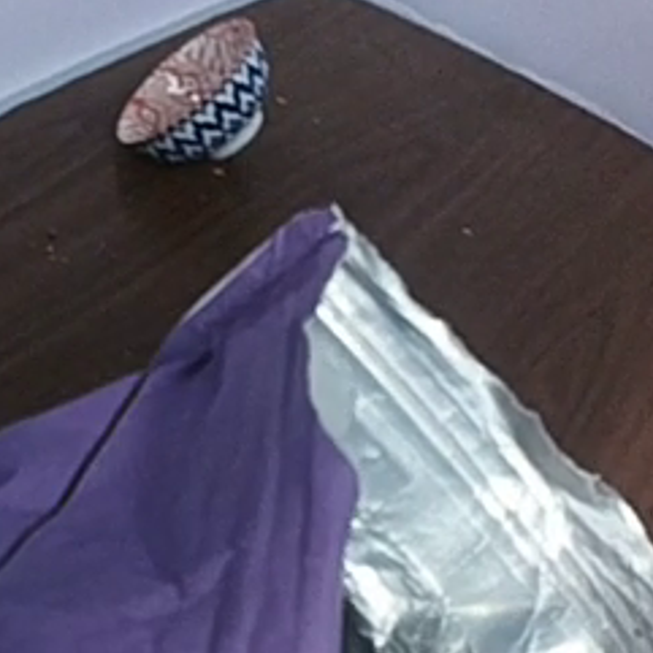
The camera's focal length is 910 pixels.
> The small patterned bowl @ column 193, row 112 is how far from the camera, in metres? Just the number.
0.540
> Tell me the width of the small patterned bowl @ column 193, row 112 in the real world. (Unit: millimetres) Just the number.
102
